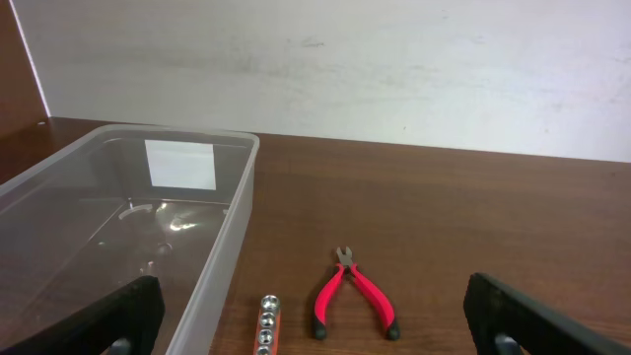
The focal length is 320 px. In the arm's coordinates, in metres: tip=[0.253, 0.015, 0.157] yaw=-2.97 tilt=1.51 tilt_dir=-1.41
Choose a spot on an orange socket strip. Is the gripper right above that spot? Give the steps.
Orange socket strip: at (267, 323)
Going straight down, the gripper lands: below the picture
Error right in the picture ≈ -0.027 m
Error up in the picture ≈ 0.098 m
Picture right, in the arm's axes = (cos(yaw), sin(yaw)) = (cos(-2.97), sin(-2.97)) = (-0.985, -0.171)
Picture up, in the arm's axes = (-sin(yaw), cos(yaw)) = (0.171, -0.985)
Move = error right × picture right + error up × picture up = -0.027 × (-0.985, -0.171) + 0.098 × (0.171, -0.985) = (0.043, -0.092) m
New position = tip + move = (0.253, 0.015) + (0.043, -0.092) = (0.296, -0.077) m
Length of the move = √(0.043² + (-0.092)²) = 0.102 m
Lined up (within 0.02 m)? 0.102 ≥ 0.02, so no
